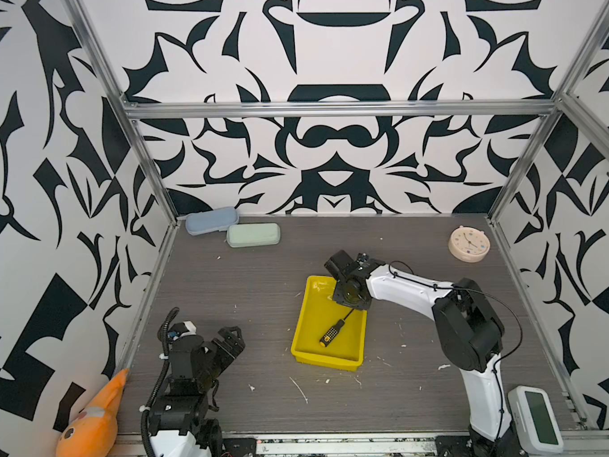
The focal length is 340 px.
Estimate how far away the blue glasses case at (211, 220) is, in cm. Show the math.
Edges: (184, 226), (238, 214)
Actual size: about 18.4 cm
Size in pixels = sqrt((238 - 184)^2 + (226 - 214)^2) = 55 px
Distance = focal length * actual size / size in pixels = 340 * 18.4 / 55 = 113.7 cm
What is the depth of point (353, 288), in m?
0.727
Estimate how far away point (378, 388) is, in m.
0.855
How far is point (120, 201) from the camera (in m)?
0.964
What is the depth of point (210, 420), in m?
0.683
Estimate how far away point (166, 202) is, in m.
1.194
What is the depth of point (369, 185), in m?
1.187
